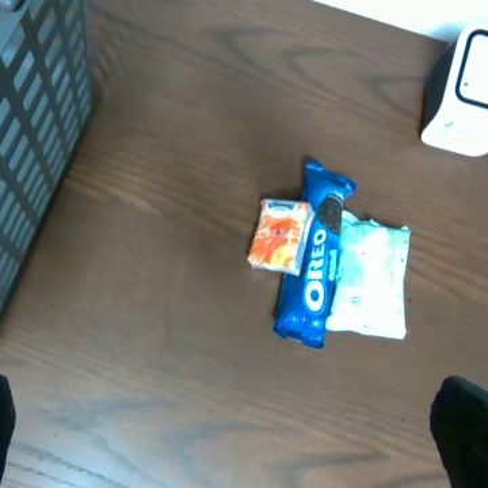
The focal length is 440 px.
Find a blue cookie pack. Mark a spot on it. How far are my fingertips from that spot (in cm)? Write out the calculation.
Where the fingertips would meet: at (215, 400), depth ~ 9.5 cm
Blue cookie pack: at (308, 289), depth ~ 43.8 cm
Ahead = object depth - fingertip depth = 43.8 - 9.5 = 34.3 cm
Right of the fingertips ~ 8.9 cm
Down from the fingertips ~ 1.1 cm
Distance = sqrt(ahead**2 + right**2 + down**2) = sqrt(34.3**2 + 8.9**2 + 1.1**2) = 35.5 cm
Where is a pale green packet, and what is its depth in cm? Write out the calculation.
Location: (374, 244)
Opposite edges: (365, 334), (381, 225)
Span in the image = sqrt((381 - 365)**2 + (334 - 225)**2) = 110 px
True span ~ 11.3 cm
Depth = focal length * true span / span in the image = 440 * 11.3 / 110 = 45.2 cm
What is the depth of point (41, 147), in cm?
34.5
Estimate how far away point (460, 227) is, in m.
0.514
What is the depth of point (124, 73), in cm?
51.5
